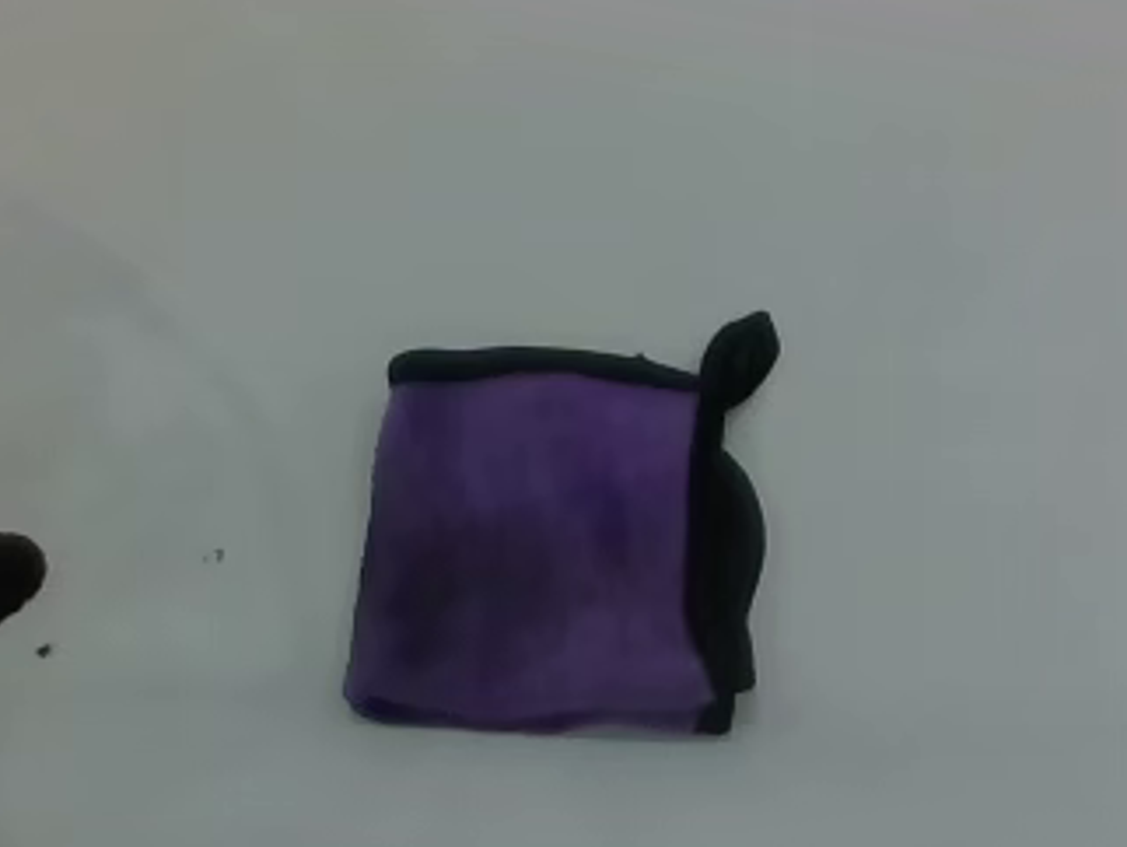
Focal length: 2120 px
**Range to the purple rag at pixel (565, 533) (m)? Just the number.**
0.59

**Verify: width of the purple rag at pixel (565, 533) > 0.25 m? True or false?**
false

